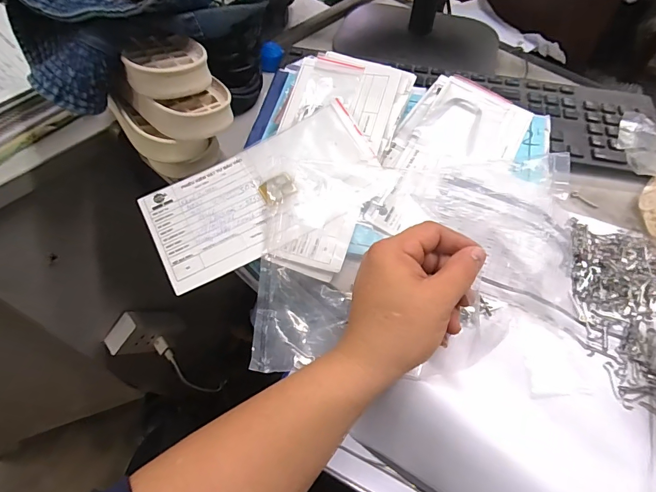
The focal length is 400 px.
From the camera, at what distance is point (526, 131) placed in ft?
1.365

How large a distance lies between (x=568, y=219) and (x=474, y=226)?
104mm

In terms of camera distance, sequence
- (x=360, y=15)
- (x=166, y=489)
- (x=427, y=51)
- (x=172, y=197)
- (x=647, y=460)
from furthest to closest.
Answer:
(x=360, y=15), (x=427, y=51), (x=172, y=197), (x=647, y=460), (x=166, y=489)

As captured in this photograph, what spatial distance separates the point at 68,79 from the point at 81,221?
0.230 meters

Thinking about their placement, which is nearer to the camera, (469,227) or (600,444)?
(600,444)

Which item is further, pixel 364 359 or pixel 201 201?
pixel 201 201

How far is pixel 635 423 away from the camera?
0.286 m

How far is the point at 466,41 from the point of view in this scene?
0.535 metres

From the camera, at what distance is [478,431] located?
0.286 meters

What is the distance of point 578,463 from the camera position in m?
0.270

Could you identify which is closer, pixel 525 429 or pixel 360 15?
pixel 525 429

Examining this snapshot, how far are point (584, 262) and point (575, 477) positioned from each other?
17.7 cm

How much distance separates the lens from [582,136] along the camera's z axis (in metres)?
0.427

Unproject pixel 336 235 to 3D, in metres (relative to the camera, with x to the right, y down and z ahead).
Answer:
(0.007, -0.009, 0.351)

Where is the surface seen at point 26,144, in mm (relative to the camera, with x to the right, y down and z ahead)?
(-321, -107, 422)

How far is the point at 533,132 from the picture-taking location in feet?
1.365

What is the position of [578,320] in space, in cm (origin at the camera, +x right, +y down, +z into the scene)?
(20.5, 6.1, 32.7)

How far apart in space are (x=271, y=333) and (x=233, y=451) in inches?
4.01

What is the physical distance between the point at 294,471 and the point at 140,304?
20.70 inches

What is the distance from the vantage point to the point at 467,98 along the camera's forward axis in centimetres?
42.2

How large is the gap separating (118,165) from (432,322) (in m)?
0.423

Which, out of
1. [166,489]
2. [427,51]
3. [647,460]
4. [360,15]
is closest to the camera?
[166,489]

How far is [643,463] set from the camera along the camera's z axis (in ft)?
0.891
